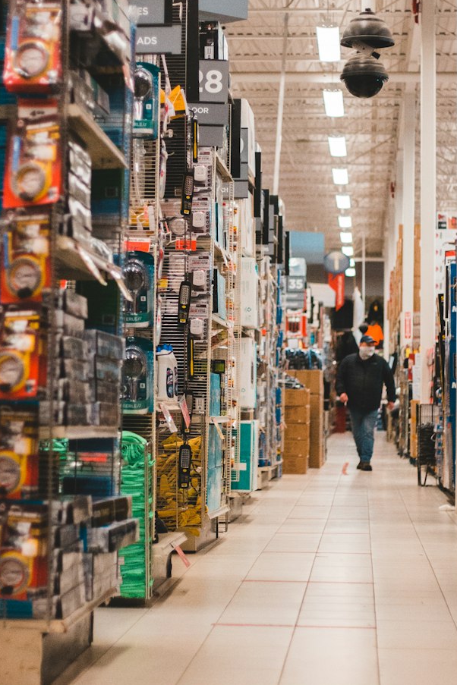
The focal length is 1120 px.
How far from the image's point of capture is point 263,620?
503 cm

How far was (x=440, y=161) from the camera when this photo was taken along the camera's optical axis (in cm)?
2981

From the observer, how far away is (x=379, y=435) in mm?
31235

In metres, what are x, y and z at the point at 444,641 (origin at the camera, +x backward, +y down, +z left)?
(-4.61, 1.23, -0.89)

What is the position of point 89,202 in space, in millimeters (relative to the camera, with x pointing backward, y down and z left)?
(-4112, -514, 510)

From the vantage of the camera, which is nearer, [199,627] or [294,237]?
[199,627]

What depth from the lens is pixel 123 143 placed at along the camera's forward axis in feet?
14.8

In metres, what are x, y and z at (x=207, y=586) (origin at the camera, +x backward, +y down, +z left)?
(-5.93, 1.28, 0.11)

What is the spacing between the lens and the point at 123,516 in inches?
174

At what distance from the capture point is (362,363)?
48.6ft

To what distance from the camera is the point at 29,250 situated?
3.71 metres

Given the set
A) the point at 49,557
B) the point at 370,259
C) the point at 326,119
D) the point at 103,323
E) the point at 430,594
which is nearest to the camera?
the point at 49,557

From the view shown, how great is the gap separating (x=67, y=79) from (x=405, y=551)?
4.58m

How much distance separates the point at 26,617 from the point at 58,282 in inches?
45.7

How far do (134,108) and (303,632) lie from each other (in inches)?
102

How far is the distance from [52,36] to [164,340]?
335 centimetres

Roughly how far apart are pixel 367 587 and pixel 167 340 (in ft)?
6.43

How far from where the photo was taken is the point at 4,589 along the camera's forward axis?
3.70 m

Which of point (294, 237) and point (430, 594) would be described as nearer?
point (430, 594)

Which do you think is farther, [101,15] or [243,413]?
[243,413]

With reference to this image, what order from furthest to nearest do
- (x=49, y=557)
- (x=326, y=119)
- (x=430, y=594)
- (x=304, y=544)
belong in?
1. (x=326, y=119)
2. (x=304, y=544)
3. (x=430, y=594)
4. (x=49, y=557)

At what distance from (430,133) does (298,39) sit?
663cm

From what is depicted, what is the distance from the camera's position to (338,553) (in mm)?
7237
